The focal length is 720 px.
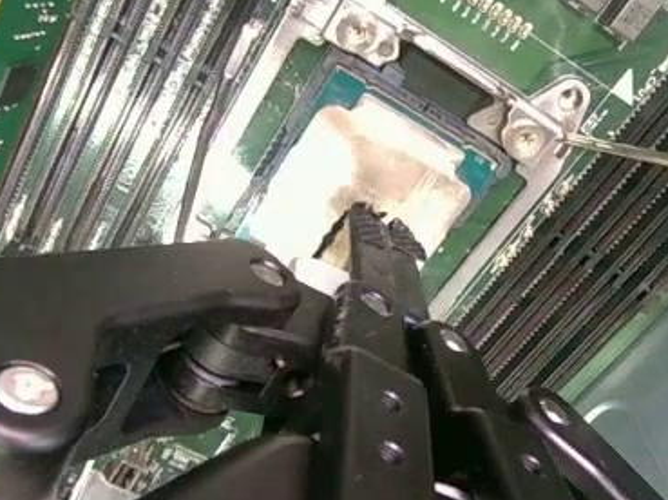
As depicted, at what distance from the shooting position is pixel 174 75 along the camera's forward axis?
0.540 ft

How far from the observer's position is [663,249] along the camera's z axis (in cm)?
18.7

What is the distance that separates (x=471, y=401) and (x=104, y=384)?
2.12 inches

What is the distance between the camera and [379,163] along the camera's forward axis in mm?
169

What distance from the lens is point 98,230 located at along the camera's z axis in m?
0.182

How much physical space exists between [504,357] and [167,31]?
0.123 m

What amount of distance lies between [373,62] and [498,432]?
0.094m

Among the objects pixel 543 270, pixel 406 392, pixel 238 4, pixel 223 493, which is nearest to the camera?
pixel 223 493

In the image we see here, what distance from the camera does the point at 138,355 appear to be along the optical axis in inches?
3.65

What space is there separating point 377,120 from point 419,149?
12 millimetres

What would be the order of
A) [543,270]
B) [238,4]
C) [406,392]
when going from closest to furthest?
[406,392]
[238,4]
[543,270]

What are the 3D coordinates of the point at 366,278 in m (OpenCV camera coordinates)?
(0.006, 0.005, 0.135)

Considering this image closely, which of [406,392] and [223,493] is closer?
[223,493]

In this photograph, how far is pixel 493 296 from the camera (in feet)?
0.633

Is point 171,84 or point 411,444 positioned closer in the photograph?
point 411,444

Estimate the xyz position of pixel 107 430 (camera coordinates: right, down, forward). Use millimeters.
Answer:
(-30, 24, 94)

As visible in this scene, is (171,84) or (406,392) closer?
(406,392)

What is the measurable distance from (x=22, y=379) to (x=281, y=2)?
0.373 feet

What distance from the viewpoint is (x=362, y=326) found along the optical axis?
4.45 inches

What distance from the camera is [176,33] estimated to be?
160 mm

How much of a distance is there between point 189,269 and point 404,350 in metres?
0.036

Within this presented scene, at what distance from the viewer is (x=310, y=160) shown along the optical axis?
168mm

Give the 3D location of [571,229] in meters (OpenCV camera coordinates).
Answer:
(0.059, -0.005, 0.181)
